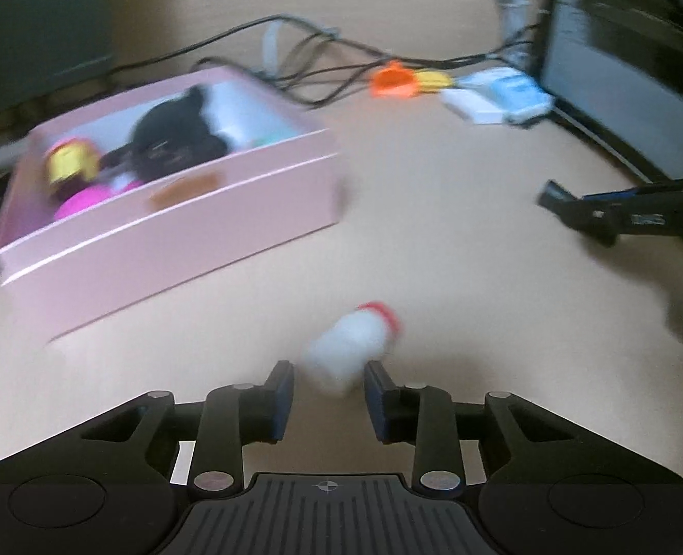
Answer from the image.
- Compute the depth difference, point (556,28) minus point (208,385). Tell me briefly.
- Depth difference is 203 millimeters.
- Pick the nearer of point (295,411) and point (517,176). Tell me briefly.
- I'd say point (295,411).
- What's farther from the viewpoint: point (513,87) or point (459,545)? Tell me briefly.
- point (513,87)
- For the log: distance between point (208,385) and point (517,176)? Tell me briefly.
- Close to 302 millimeters.
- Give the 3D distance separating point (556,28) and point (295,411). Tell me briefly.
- Around 536 millimeters, point to point.
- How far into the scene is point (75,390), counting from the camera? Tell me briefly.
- Its depth is about 154 millimeters.
